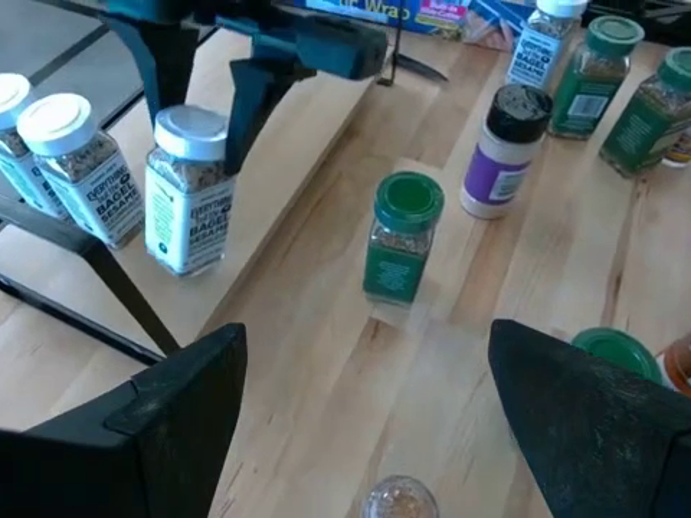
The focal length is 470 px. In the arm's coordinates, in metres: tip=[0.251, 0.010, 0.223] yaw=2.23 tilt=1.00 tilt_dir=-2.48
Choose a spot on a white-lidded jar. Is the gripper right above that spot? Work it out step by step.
White-lidded jar: at (81, 164)
Going straight down, the gripper lands at: (339, 513)
Error right in the picture ~ -0.163 m
Error up in the picture ~ 0.175 m
Picture right, in the arm's axes = (cos(yaw), sin(yaw)) = (cos(2.23), sin(2.23)) = (-0.612, 0.790)
Picture up, in the arm's axes = (-sin(yaw), cos(yaw)) = (-0.790, -0.612)
Move = error right * picture right + error up * picture up = -0.163 * (-0.612, 0.790) + 0.175 * (-0.790, -0.612) = (-0.038, -0.236) m
New position = tip + move = (0.251, 0.010) + (-0.038, -0.236) = (0.213, -0.226) m
Length of the move = sqrt((-0.038)**2 + (-0.236)**2) = 0.239 m
Lined up (within 0.02 m)? 0.239 >= 0.02, so no
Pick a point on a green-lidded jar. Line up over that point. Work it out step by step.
Green-lidded jar: at (408, 196)
Going straight down, the gripper lands at: (339, 513)
Error right in the picture ~ 0.044 m
Error up in the picture ~ 0.165 m
Picture right, in the arm's axes = (cos(yaw), sin(yaw)) = (cos(2.23), sin(2.23)) = (-0.612, 0.790)
Picture up, in the arm's axes = (-sin(yaw), cos(yaw)) = (-0.790, -0.612)
Move = error right * picture right + error up * picture up = 0.044 * (-0.612, 0.790) + 0.165 * (-0.790, -0.612) = (-0.157, -0.066) m
New position = tip + move = (0.251, 0.010) + (-0.157, -0.066) = (0.094, -0.056) m
Length of the move = sqrt((-0.157)**2 + (-0.066)**2) = 0.170 m
Lined up to begin with (within 0.02 m)? 0.170 >= 0.02, so no
